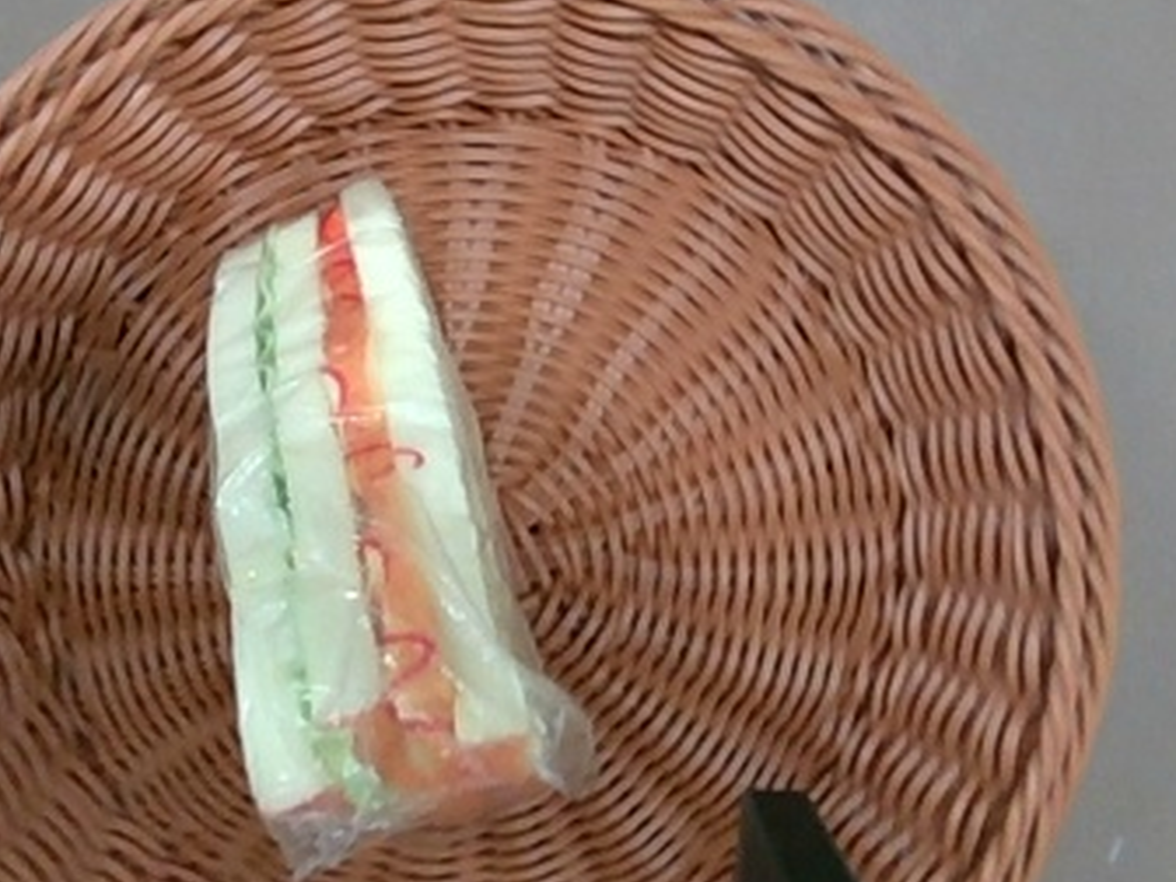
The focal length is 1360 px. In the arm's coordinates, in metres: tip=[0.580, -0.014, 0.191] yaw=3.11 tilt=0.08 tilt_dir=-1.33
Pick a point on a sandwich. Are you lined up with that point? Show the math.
Sandwich: at (362, 533)
Going straight down, the gripper lands at: (385, 648)
Gap right in the image ~ -0.005 m
Gap up in the image ~ 0.017 m
Image right, in the arm's axes = (cos(yaw), sin(yaw)) = (cos(3.11), sin(3.11)) = (-1.000, 0.032)
Image up, in the arm's axes = (-sin(yaw), cos(yaw)) = (-0.032, -1.000)
Move = gap right * image right + gap up * image up = -0.005 * (-1.000, 0.032) + 0.017 * (-0.032, -1.000) = (0.004, -0.017) m
Target = tip + move = (0.580, -0.014) + (0.004, -0.017) = (0.584, -0.031) m
Distance to move = sqrt(0.004**2 + (-0.017)**2) = 0.017 m
Lined up (within 0.02 m)? 0.017 < 0.02, so yes
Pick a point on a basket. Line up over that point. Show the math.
Basket: at (862, 533)
Going straight down, the gripper lands at: (385, 648)
Gap right in the image ~ 0.112 m
Gap up in the image ~ -0.004 m
Image right, in the arm's axes = (cos(yaw), sin(yaw)) = (cos(3.11), sin(3.11)) = (-1.000, 0.032)
Image up, in the arm's axes = (-sin(yaw), cos(yaw)) = (-0.032, -1.000)
Move = gap right * image right + gap up * image up = 0.112 * (-1.000, 0.032) + (-0.004) * (-0.032, -1.000) = (-0.112, 0.008) m
Target = tip + move = (0.580, -0.014) + (-0.112, 0.008) = (0.468, -0.006) m
Distance to move = sqrt((-0.112)**2 + 0.008**2) = 0.112 m
Already lined up (within 0.02 m)? 0.112 >= 0.02, so no
